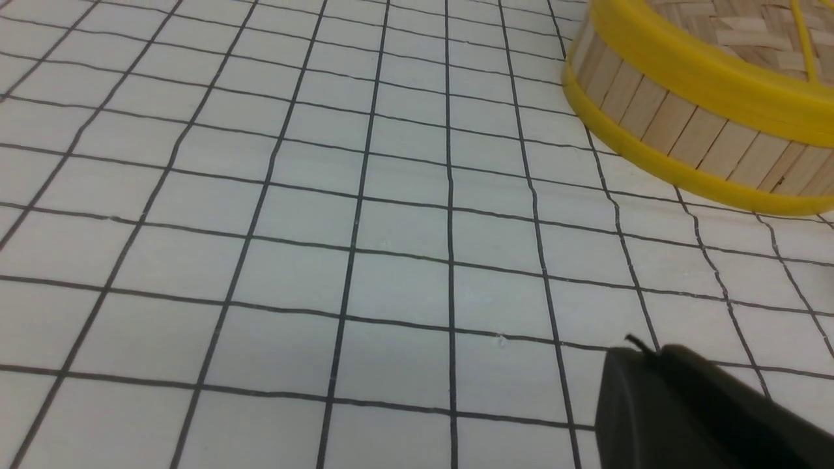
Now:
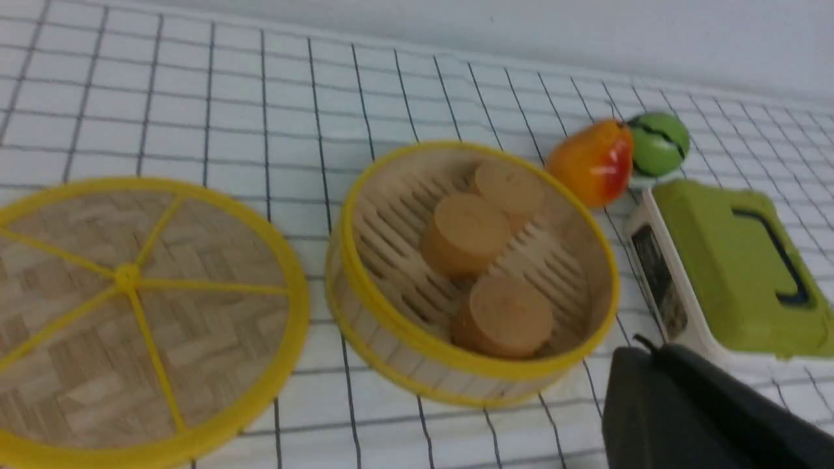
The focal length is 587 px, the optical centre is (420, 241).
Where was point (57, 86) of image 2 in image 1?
out of view
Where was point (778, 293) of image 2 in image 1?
out of view
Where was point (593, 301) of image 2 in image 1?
out of view
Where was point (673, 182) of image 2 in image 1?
out of view
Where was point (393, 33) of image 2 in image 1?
out of view
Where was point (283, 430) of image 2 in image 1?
[533, 176]
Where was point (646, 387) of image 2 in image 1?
on the gripper
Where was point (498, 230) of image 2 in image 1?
hidden
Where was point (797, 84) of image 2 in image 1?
out of view
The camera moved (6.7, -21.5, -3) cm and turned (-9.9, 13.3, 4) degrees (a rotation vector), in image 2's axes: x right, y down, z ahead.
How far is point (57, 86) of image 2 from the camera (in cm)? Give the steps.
Match in image 1: out of view, so can't triangulate
Depth: about 47.9 cm
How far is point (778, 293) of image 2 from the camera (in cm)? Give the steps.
Match in image 1: out of view, so can't triangulate
Depth: about 48.0 cm
